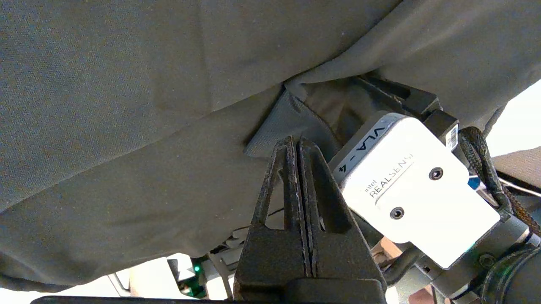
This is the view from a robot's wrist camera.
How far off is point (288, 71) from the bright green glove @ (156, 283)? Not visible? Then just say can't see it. can't see it
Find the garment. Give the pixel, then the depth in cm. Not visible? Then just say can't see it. (127, 126), 16.1 centimeters
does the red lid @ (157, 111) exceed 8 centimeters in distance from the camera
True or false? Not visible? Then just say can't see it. can't see it
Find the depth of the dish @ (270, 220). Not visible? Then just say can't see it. can't see it
